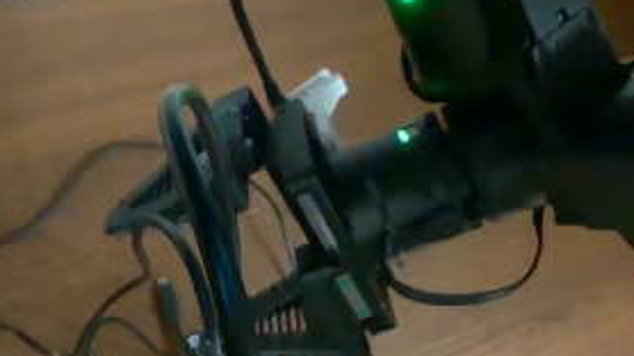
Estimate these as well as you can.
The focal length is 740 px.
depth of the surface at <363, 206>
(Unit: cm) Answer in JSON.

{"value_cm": 31.6}

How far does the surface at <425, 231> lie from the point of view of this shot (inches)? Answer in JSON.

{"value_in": 12.6}

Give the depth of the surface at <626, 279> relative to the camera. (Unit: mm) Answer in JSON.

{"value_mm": 747}

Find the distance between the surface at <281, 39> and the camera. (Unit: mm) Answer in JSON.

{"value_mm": 696}

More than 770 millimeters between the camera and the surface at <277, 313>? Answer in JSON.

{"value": false}

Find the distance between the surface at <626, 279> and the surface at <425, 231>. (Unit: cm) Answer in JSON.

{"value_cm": 50.3}

